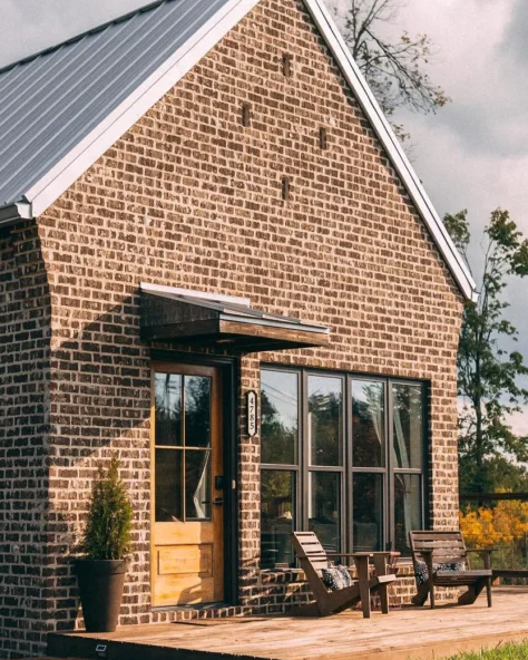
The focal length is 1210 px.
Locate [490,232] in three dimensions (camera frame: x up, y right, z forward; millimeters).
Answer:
(2289, 5334, 28616)

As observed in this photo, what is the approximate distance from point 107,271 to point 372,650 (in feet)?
13.4

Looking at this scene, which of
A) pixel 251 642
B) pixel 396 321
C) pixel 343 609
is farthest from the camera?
pixel 396 321

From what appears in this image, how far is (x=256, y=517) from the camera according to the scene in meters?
11.7

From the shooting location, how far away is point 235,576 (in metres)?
11.5

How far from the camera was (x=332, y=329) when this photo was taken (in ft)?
42.2

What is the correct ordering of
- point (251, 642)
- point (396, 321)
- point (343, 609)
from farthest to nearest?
point (396, 321) → point (343, 609) → point (251, 642)

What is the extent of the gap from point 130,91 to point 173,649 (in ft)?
16.8

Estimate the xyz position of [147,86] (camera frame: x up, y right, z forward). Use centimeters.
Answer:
(225, -108, 1128)

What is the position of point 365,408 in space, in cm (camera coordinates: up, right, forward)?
(-86, 112, 1328)

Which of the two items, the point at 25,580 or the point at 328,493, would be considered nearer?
the point at 25,580

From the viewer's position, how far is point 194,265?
11614mm

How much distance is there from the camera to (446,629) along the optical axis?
33.1 ft

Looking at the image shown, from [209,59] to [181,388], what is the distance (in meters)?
3.31

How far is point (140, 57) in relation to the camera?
12.2m

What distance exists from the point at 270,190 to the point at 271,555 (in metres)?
3.73

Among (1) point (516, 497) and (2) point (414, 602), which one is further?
(1) point (516, 497)

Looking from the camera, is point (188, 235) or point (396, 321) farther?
point (396, 321)

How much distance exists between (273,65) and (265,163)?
1091mm

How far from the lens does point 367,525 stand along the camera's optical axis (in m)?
13.1

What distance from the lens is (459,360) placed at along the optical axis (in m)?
28.2

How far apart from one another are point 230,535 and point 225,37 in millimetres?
4959

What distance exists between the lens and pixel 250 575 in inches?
456
